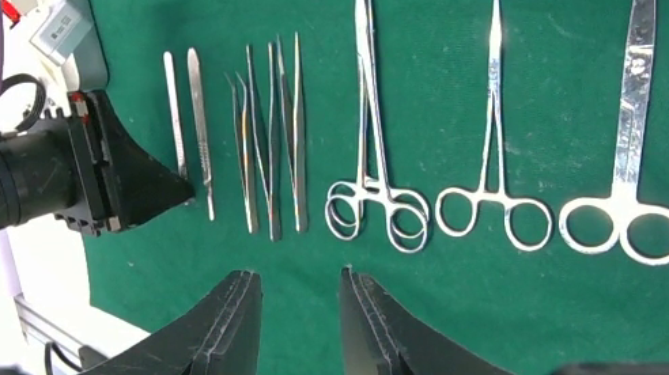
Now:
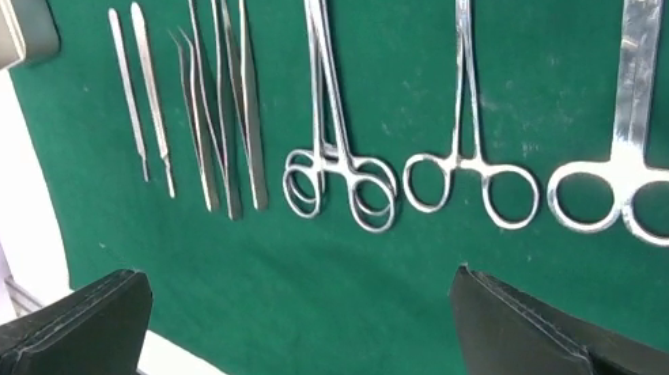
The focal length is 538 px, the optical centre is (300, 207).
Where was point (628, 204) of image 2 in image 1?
[624, 231]
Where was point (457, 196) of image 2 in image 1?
[482, 223]
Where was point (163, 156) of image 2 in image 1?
[206, 183]
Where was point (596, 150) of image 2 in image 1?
[599, 188]
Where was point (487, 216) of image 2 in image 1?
[508, 240]
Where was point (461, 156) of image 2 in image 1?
[487, 191]
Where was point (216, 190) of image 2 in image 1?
[257, 214]
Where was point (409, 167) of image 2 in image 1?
[442, 198]
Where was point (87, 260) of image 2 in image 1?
[112, 278]
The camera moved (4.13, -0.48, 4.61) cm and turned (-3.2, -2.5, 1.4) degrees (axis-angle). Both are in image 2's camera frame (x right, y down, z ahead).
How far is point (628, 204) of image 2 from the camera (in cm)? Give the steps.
Match in image 1: (624, 231)
Lens distortion: small
Corrected for the turn = (624, 231) rotated by (3.2, 2.5, -1.4) degrees = (657, 193)
Disparity in x = 657 - 628 = 29 px
Pixels from centre = 657 - 300 = 357 px
Depth = (focal length * move right - pixels from centre * move ahead) / disparity = (538 * 4.13 - 357 * 4.61) / 29 = (2221.94 - 1645.77) / 29 = 576.17 / 29 = 19.9 cm
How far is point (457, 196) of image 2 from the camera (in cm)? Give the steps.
Match in image 1: (482, 223)
Lens distortion: small
Corrected for the turn = (482, 223) rotated by (3.2, 2.5, -1.4) degrees = (509, 188)
Disparity in x = 509 - 457 = 52 px
Pixels from centre = 509 - 300 = 209 px
Depth = (focal length * move right - pixels from centre * move ahead) / disparity = (538 * 4.13 - 209 * 4.61) / 52 = (2221.94 - 963.49) / 52 = 1258.45 / 52 = 24.2 cm
